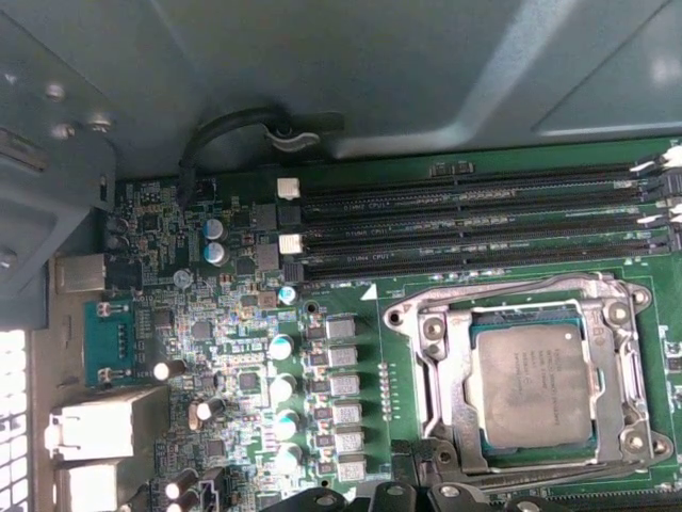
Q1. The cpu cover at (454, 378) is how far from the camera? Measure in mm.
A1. 155 mm

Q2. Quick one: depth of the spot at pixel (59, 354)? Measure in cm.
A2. 13.9 cm

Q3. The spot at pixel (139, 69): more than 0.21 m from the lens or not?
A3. nope

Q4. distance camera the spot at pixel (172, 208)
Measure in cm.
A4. 16.8 cm

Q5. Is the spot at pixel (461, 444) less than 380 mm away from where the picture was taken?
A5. yep

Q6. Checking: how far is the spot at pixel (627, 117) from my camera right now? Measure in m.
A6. 0.153 m

